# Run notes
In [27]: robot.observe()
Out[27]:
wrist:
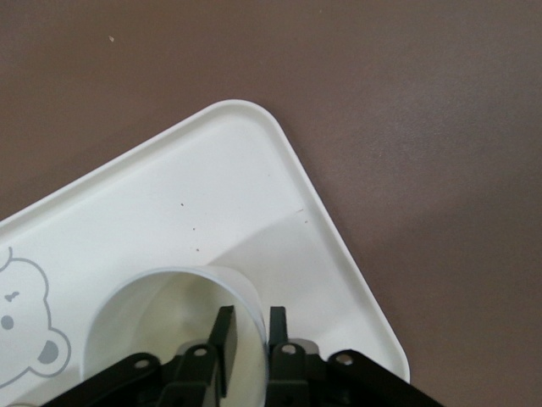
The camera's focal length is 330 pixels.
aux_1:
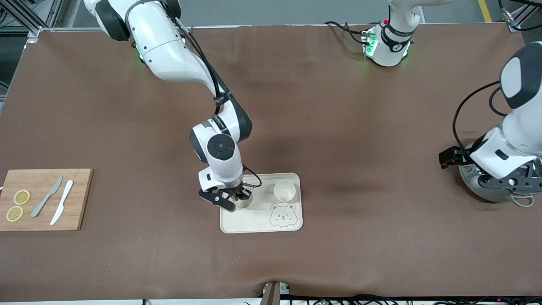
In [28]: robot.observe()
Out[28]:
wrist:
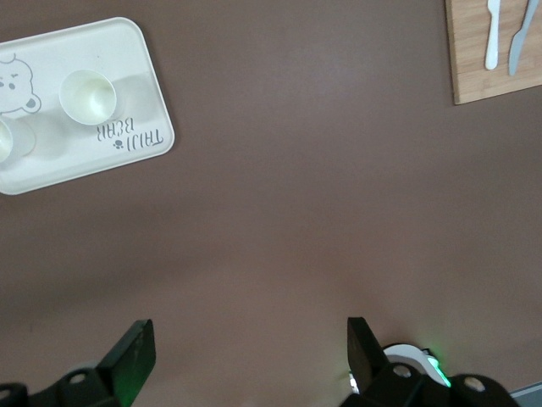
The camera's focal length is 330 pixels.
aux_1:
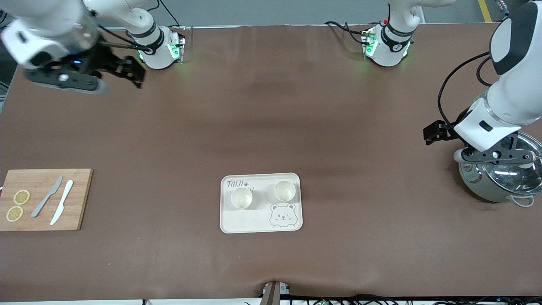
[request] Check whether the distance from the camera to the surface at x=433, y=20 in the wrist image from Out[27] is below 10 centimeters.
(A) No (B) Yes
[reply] A
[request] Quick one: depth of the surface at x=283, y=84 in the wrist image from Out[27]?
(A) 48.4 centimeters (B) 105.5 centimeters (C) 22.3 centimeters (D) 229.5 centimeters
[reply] C
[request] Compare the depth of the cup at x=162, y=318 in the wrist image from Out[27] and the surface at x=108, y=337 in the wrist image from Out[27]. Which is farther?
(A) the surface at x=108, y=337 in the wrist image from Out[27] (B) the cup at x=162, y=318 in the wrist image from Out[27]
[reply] B
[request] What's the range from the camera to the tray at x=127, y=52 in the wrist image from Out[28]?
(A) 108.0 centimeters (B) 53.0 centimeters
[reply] B
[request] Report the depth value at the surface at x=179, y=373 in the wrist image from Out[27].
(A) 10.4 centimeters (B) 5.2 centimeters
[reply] A
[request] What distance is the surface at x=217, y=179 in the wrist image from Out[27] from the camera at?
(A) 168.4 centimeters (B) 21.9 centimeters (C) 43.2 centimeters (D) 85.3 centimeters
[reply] B
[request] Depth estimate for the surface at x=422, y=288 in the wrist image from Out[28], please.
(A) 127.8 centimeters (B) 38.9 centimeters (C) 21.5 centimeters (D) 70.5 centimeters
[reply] D
